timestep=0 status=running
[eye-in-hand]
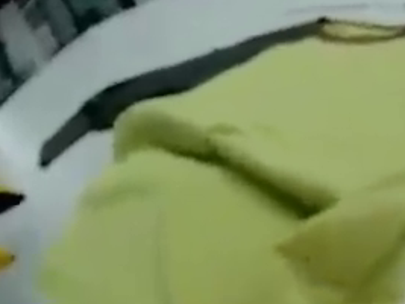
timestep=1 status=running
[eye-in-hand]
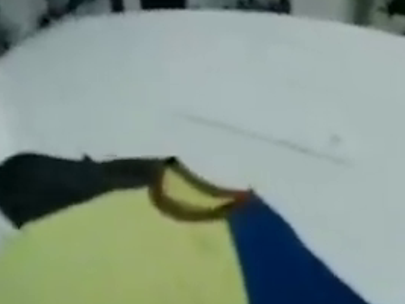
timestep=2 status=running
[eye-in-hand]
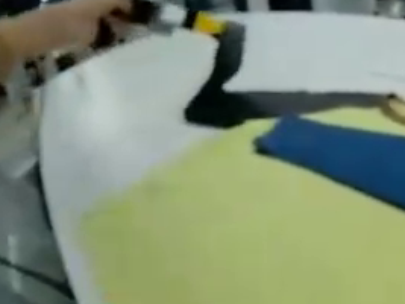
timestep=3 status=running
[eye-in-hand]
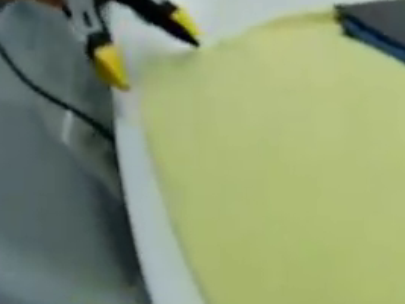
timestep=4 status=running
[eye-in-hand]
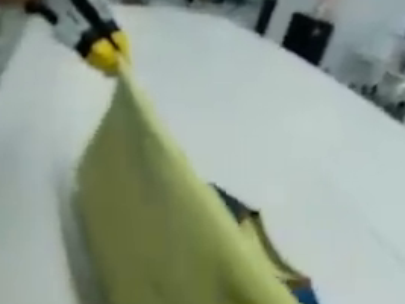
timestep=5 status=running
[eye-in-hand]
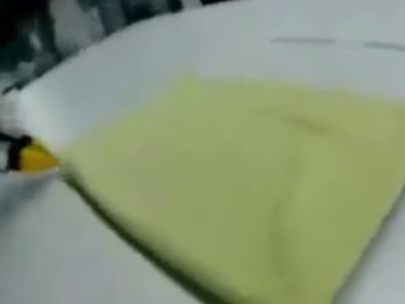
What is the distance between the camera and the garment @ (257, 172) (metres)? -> About 0.211 m.
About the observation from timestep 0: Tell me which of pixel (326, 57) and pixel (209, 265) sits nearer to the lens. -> Pixel (209, 265).
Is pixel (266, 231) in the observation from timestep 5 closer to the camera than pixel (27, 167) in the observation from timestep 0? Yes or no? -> Yes.
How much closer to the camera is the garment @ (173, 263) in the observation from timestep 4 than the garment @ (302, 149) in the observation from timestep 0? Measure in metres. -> 0.037 m.
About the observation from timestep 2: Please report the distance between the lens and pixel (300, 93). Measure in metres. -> About 0.489 m.
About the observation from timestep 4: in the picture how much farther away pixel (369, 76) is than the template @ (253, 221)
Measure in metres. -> About 2.447 m.
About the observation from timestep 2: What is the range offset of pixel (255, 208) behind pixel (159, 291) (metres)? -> About 0.049 m.
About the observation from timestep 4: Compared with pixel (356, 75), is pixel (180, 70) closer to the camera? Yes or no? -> Yes.
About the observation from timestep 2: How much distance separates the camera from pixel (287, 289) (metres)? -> About 0.205 m.
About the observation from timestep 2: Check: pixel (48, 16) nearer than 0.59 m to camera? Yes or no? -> Yes.
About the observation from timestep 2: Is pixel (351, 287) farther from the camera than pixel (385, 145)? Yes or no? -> No.
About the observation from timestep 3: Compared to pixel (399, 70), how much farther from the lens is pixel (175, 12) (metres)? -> About 0.093 m.
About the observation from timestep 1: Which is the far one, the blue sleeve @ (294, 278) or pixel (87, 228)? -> Pixel (87, 228).
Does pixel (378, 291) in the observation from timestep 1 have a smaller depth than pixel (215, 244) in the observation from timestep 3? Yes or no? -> No.
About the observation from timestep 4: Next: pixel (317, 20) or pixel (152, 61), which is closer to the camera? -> Pixel (152, 61).
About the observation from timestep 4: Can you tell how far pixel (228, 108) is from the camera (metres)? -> About 0.713 m.
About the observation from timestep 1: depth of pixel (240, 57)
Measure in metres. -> About 0.682 m.
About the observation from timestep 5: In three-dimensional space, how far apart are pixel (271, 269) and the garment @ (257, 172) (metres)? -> About 0.082 m.
